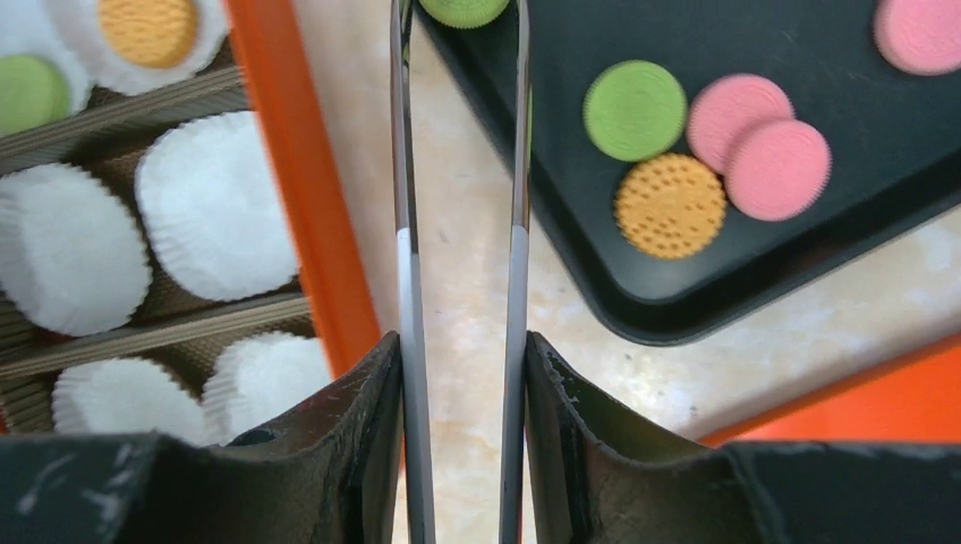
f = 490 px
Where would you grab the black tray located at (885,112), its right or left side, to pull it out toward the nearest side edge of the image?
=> Right
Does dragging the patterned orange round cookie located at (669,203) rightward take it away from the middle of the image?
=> Yes
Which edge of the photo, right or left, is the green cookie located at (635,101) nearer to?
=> Right
